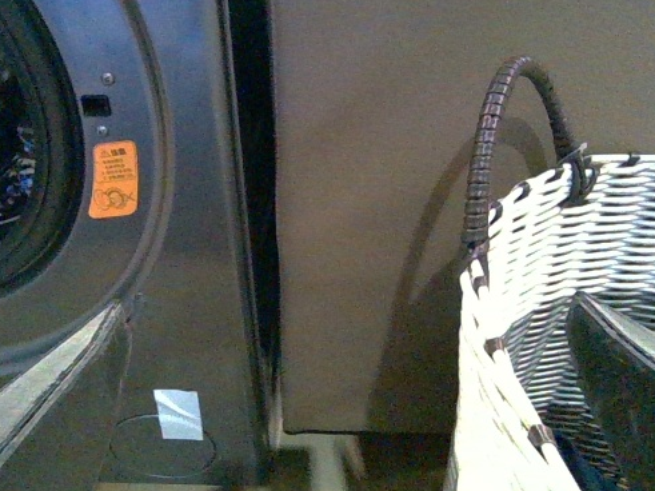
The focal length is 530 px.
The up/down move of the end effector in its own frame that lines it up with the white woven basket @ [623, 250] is 163 mm down.
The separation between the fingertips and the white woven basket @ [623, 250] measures 374 mm.
